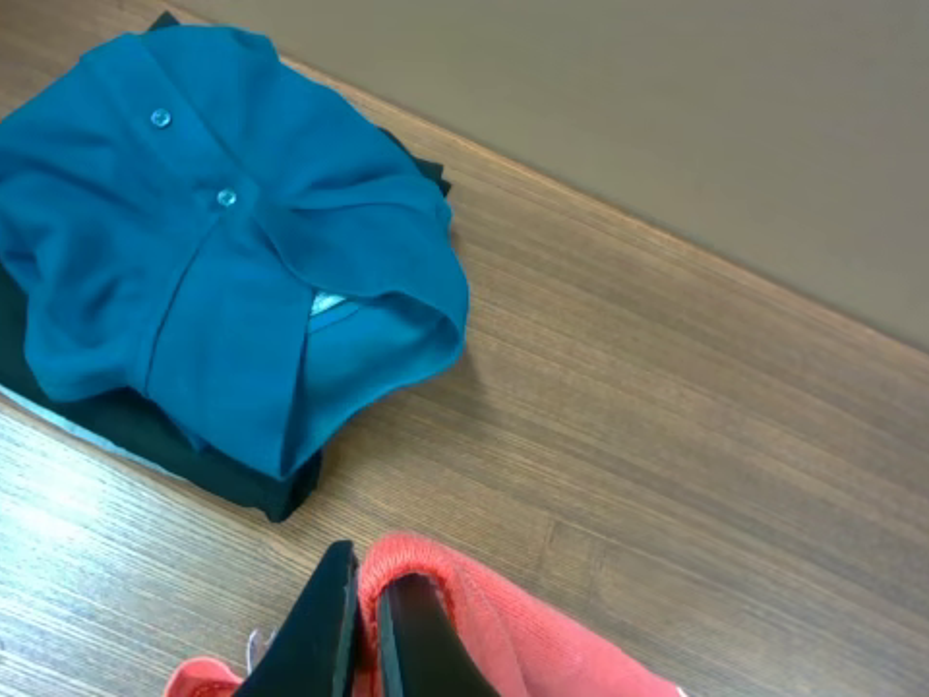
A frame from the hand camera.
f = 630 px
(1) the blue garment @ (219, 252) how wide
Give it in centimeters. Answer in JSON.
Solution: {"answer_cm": 23.8}
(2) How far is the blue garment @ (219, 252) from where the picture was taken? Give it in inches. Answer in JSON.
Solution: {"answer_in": 13.1}
